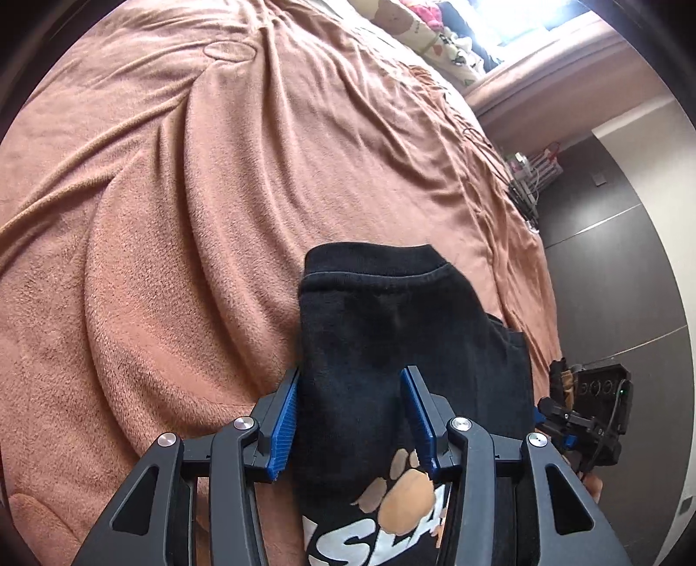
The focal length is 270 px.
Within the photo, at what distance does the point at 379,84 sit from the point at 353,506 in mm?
429

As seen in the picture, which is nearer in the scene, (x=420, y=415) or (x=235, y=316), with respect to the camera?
(x=420, y=415)

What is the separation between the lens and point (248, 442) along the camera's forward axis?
0.07 meters

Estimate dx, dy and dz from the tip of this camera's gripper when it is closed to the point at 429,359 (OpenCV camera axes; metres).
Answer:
(0.044, -0.003, 0.010)

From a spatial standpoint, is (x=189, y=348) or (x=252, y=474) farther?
(x=189, y=348)

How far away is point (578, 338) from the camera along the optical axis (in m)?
1.01

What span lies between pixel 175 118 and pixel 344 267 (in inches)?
6.03

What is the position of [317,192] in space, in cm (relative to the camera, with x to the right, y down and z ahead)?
(-2.2, -7.5, 17.0)

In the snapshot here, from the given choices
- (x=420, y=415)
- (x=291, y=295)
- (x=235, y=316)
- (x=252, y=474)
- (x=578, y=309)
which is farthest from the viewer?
(x=578, y=309)

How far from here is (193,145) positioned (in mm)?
115

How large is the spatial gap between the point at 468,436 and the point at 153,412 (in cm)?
11.0

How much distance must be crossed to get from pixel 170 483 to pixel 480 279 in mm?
331

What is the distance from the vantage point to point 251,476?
0.204ft

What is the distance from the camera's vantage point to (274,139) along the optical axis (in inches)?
6.25

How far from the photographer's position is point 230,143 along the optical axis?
0.445 ft

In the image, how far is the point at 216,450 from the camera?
0.06m

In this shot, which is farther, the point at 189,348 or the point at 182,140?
the point at 182,140

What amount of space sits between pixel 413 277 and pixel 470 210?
0.851 ft

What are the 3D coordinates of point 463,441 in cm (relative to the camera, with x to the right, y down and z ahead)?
(3.4, 4.2, 6.8)

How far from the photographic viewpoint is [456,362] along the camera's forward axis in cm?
15.4

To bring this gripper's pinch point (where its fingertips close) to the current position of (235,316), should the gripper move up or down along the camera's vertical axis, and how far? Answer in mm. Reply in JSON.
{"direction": "up", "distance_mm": 29}

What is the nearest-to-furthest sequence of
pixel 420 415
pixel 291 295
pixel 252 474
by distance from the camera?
1. pixel 252 474
2. pixel 420 415
3. pixel 291 295

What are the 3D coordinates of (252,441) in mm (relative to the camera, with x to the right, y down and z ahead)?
(-30, 43, 72)

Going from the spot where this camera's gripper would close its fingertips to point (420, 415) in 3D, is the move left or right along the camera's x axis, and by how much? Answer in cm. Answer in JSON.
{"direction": "right", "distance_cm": 2.5}

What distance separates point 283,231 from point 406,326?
8.3cm

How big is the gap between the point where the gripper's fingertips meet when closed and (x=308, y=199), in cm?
10.9

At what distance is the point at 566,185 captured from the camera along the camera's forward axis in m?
1.13
